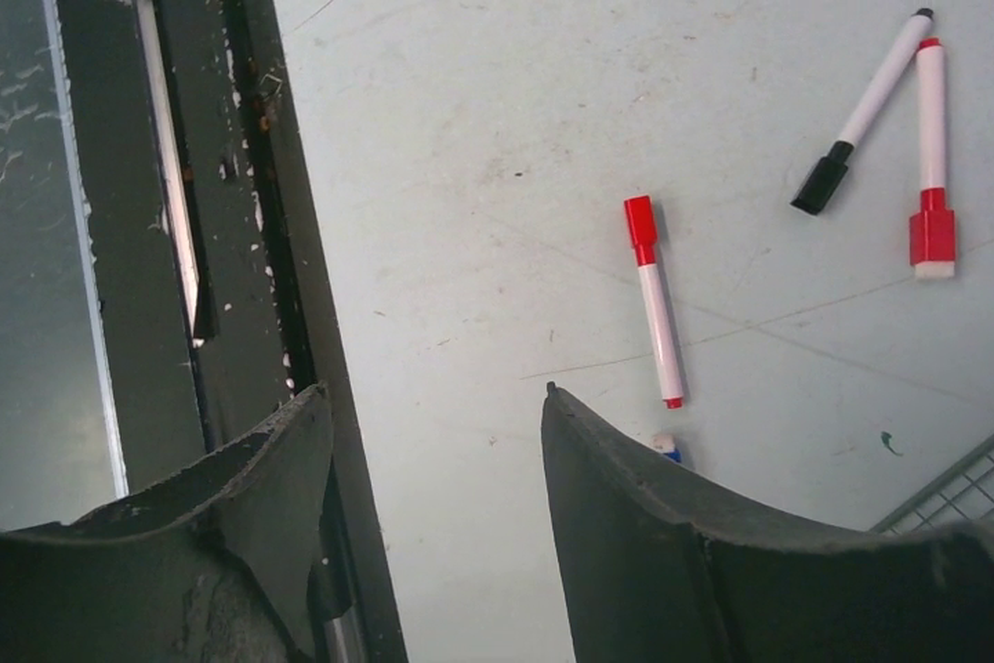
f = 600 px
Suppose the black-capped white marker at (x=820, y=185) were carried across to the other side of the gripper. Would the gripper then be to the right of it, as the camera sees it?
Yes.
If the red-capped marker at (x=637, y=206) and the black-capped white marker at (x=820, y=185) swapped places, which one would move leftward in the picture, the black-capped white marker at (x=820, y=185) or the red-capped marker at (x=637, y=206)?
The black-capped white marker.
